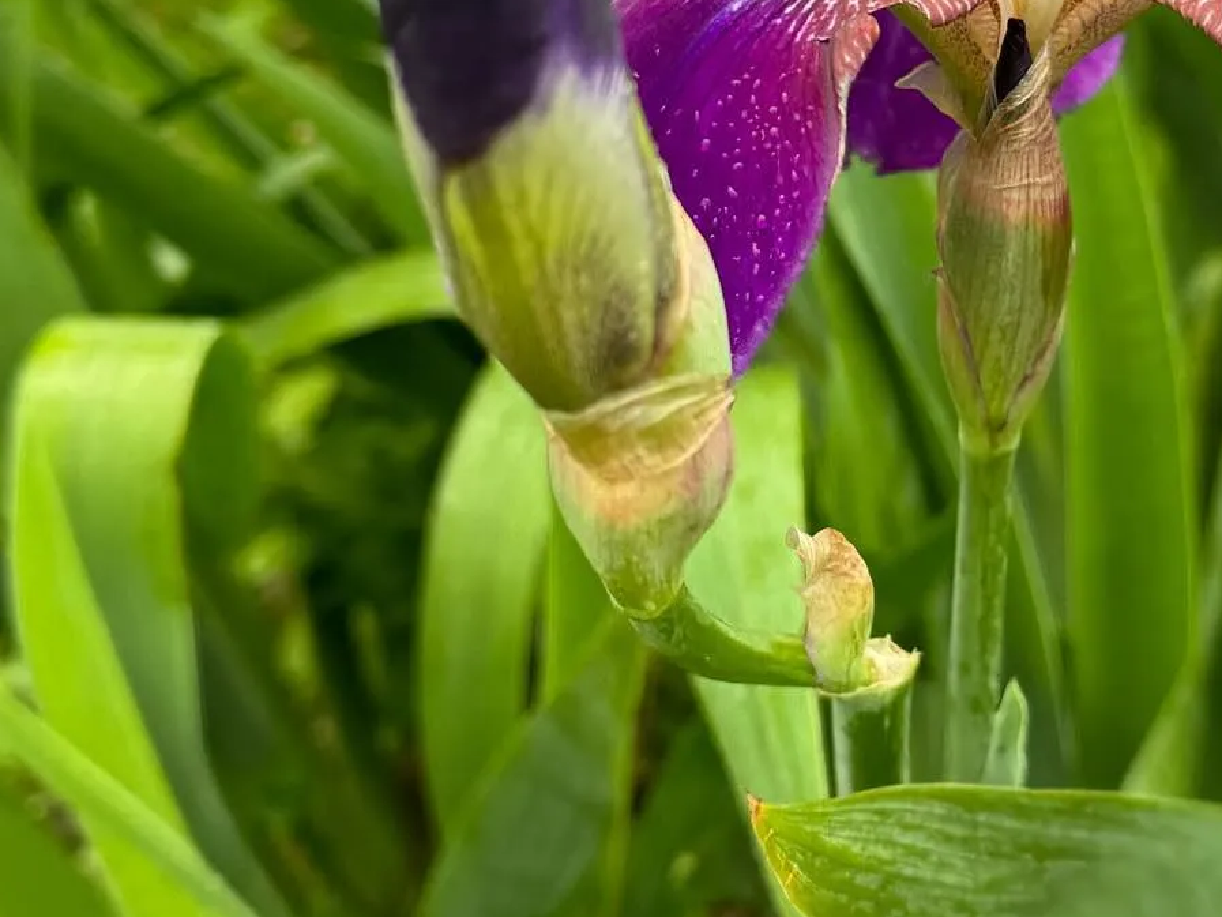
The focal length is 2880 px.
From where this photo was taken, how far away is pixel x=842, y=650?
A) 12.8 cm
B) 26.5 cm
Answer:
B
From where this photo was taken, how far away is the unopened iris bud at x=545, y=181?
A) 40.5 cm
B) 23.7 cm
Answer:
B
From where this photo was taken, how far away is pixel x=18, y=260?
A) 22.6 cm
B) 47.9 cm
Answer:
B
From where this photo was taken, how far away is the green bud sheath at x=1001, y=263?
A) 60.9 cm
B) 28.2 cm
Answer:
B
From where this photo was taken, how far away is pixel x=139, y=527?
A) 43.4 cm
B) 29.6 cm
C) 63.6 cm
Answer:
A
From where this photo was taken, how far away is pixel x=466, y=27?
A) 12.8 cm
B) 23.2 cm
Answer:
B
